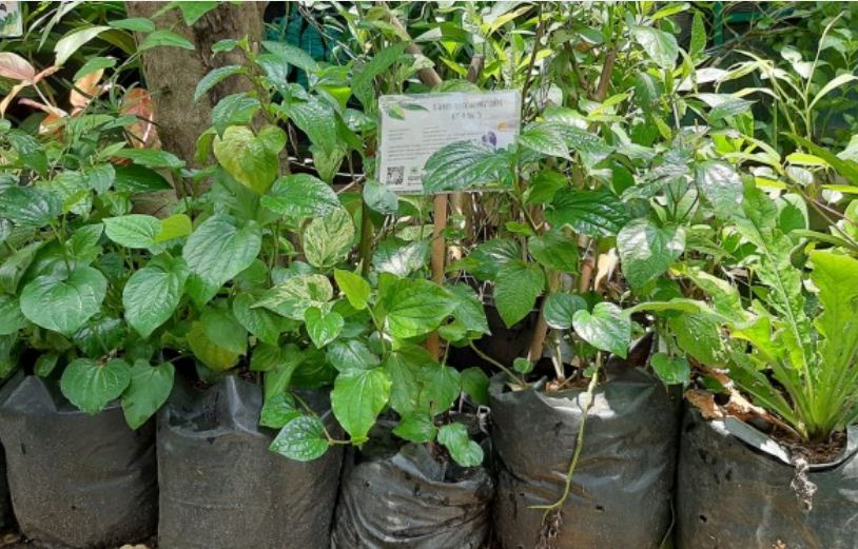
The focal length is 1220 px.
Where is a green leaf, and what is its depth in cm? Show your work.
Location: (220, 252)
Opposite edges: (192, 296), (251, 221)
Size in the image = √((251 - 192)² + (296 - 221)²) = 95 px
Real size ≈ 15.8 cm
Distance = focal length · real size / size in the image = 1220 · 15.8 / 95 = 202.9 cm
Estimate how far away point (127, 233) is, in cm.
210.7
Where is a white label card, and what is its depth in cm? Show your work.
Location: (440, 130)
Opposite edges: (378, 152), (521, 99)
Size in the image = √((521 - 378)² + (152 - 99)²) = 153 px
Real size ≈ 26.5 cm
Distance = focal length · real size / size in the image = 1220 · 26.5 / 153 = 211.3 cm
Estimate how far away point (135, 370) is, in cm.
223.4
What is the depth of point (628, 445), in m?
2.213
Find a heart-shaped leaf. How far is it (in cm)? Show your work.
Location: (64, 299)
Opposite edges: (21, 311), (106, 286)
Size in the image = √((106 - 21)² + (311 - 286)²) = 89 px
Real size ≈ 15.2 cm
Distance = focal length · real size / size in the image = 1220 · 15.2 / 89 = 208.4 cm
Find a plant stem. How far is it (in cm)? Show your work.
Location: (577, 447)
Opposite edges: (545, 521), (598, 354)
Size in the image = √((598 - 545)² + (521 - 354)²) = 175 px
Real size ≈ 31.2 cm
Distance = focal length · real size / size in the image = 1220 · 31.2 / 175 = 217.5 cm
